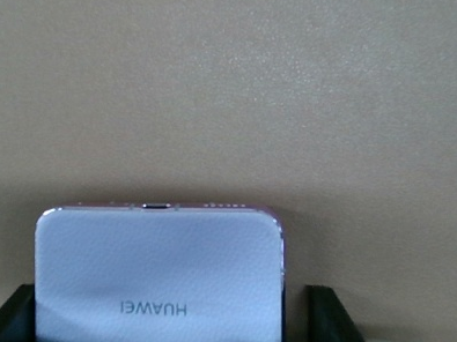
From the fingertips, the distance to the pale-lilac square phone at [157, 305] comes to 40 millimeters.
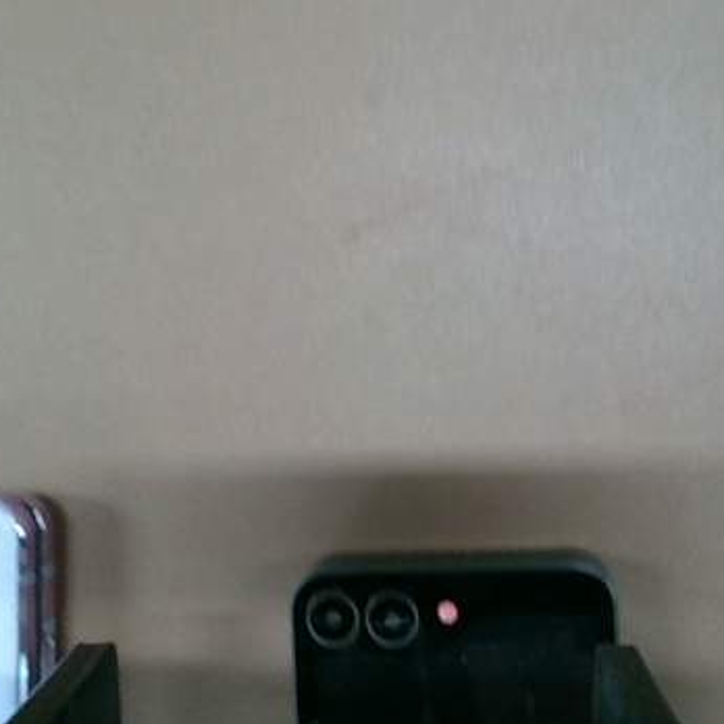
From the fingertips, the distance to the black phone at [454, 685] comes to 22 millimeters.
